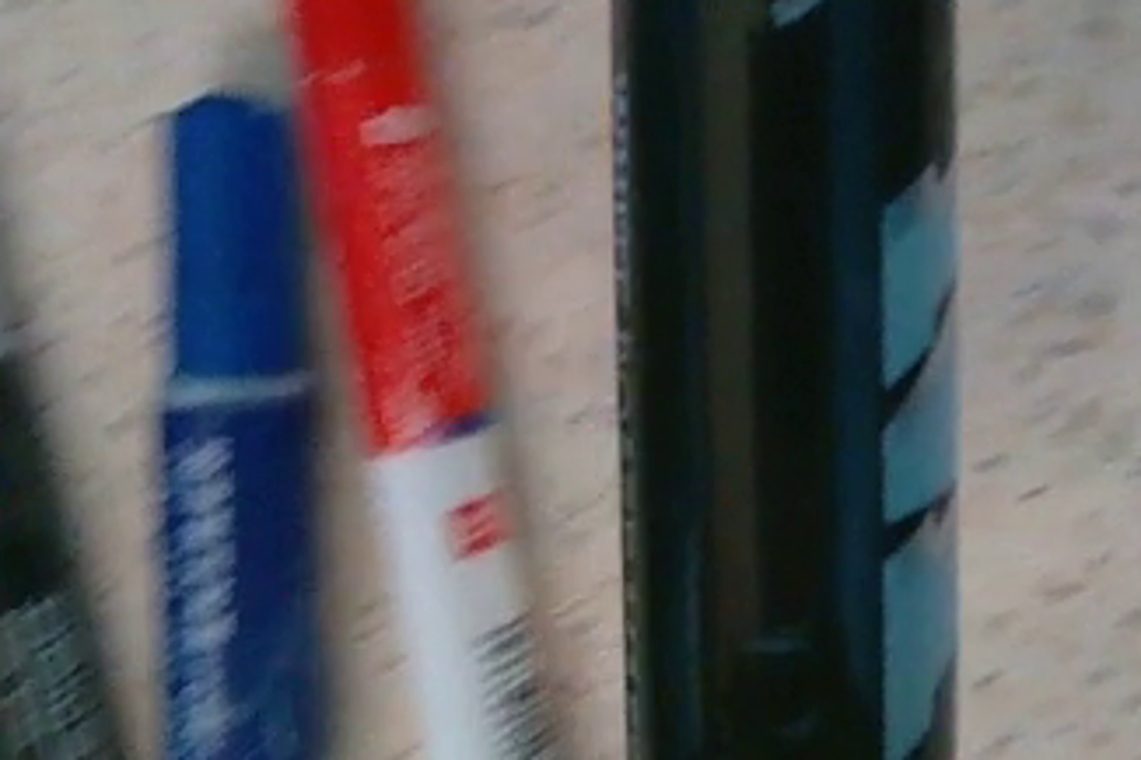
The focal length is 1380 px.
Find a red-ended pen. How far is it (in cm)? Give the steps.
Position in the image: (372, 145)
Opposite edges: (346, 323), (470, 298)
Span in the image = √((470 - 346)² + (323 - 298)²) = 126 px
Actual span ≈ 1.5 cm
Depth = focal length · actual span / span in the image = 1380 · 1.5 / 126 = 16.4 cm
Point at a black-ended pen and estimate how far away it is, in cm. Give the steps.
Position in the image: (785, 12)
Opposite edges: (621, 311), (953, 311)
Span in the image = 953 - 621 = 332 px
Actual span ≈ 1.5 cm
Depth = focal length · actual span / span in the image = 1380 · 1.5 / 332 = 6.2 cm
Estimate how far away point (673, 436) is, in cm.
6.0
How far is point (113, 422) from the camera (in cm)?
18.1
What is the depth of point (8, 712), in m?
0.170
